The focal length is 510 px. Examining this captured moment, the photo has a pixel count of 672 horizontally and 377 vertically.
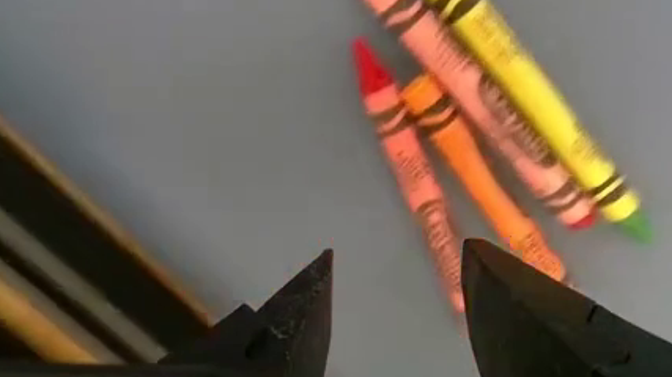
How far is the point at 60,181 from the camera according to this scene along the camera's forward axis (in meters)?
0.129

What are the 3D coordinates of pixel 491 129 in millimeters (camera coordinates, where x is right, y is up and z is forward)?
(35, 13, 115)

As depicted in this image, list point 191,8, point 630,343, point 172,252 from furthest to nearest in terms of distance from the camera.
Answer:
point 172,252 → point 191,8 → point 630,343

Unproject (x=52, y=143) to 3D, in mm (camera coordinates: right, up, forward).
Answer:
(-70, 11, 125)

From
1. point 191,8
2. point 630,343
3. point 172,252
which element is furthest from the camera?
point 172,252

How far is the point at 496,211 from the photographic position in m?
0.125

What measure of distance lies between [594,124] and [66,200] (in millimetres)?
133

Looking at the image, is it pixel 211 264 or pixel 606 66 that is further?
pixel 211 264

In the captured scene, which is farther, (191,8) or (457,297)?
(457,297)

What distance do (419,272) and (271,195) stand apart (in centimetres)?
4.6

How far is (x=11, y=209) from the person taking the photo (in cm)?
12.0

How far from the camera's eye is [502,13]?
11.2 cm

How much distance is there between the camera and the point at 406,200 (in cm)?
13.1

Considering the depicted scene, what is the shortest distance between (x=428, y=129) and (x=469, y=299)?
0.134 feet

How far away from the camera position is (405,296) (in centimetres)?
14.5

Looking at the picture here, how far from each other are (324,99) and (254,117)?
0.69 inches

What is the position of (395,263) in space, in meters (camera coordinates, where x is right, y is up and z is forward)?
(0.016, -0.020, 0.140)

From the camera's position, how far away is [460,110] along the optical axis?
0.383ft

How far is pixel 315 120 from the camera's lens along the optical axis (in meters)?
0.123

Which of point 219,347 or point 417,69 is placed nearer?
point 219,347

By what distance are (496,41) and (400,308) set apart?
0.078 m

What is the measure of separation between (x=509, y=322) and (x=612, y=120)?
0.233 ft

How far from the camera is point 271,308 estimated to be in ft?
0.238
